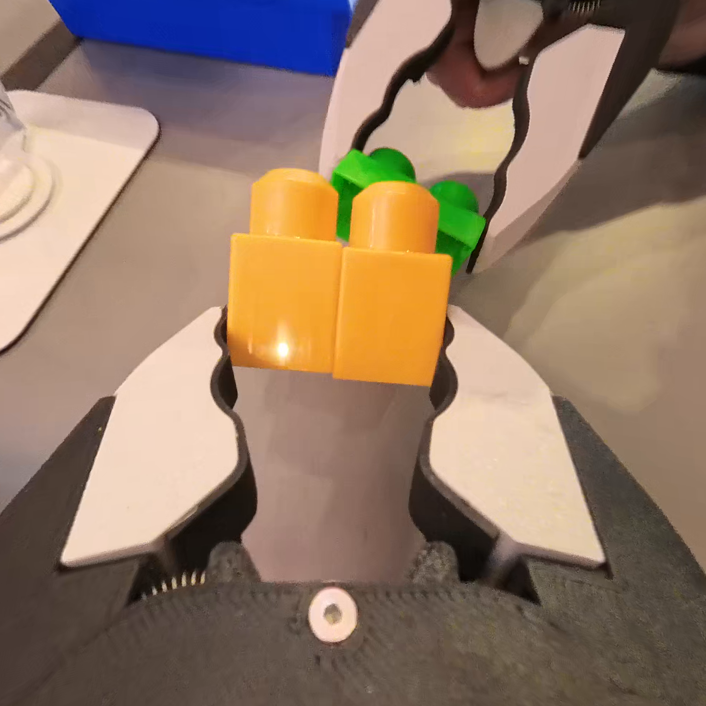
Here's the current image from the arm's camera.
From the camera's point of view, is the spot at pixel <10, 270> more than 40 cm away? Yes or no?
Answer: No
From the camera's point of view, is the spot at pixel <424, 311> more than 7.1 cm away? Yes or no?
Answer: Yes
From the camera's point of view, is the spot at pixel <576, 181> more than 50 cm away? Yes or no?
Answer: No
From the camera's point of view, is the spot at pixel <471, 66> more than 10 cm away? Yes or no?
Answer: Yes
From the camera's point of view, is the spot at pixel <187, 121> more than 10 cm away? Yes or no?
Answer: Yes
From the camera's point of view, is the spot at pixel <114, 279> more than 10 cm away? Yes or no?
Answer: Yes
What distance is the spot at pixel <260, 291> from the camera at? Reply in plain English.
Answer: I'd say 11.0 cm.
